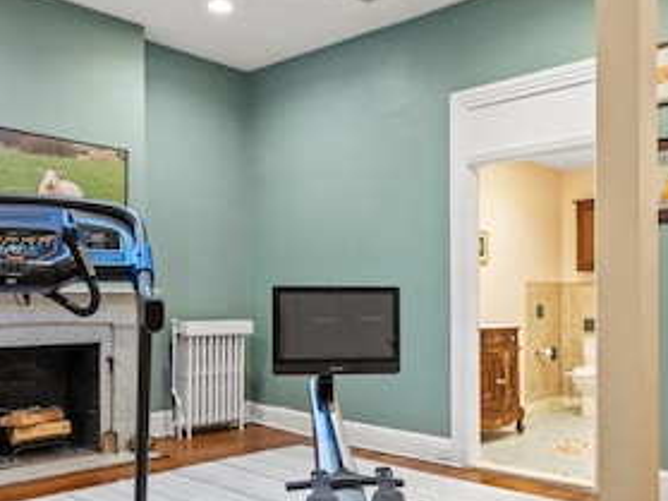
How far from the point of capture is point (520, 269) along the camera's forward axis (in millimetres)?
6728

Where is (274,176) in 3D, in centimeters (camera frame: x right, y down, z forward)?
(-48, -58, 592)

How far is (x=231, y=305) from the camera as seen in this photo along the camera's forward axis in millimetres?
5930

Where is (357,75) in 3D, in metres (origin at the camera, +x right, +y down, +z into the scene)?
(0.18, -1.24, 5.32)

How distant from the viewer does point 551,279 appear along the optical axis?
7.18 m

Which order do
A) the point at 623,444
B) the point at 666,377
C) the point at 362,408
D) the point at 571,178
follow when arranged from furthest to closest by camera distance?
the point at 571,178 > the point at 362,408 > the point at 666,377 > the point at 623,444

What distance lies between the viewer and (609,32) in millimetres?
2117

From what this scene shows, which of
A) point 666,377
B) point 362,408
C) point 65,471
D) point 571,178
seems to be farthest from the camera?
point 571,178

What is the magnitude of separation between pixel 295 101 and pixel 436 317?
2.15 meters

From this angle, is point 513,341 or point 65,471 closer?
point 65,471

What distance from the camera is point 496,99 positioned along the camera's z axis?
4.45 metres

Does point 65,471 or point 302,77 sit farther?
point 302,77

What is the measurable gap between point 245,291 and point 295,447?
1600 mm

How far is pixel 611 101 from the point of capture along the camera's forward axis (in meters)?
2.10

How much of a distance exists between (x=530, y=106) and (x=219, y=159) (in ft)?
8.75

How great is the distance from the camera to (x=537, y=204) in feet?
23.0

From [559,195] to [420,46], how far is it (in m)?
3.08

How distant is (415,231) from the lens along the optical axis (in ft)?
16.0

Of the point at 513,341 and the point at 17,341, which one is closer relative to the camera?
the point at 17,341

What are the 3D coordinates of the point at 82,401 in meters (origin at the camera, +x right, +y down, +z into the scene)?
(-1.68, 1.02, 4.84)

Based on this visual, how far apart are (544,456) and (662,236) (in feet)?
5.78

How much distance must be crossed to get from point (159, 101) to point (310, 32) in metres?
1.26

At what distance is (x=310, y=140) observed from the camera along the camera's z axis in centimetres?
563
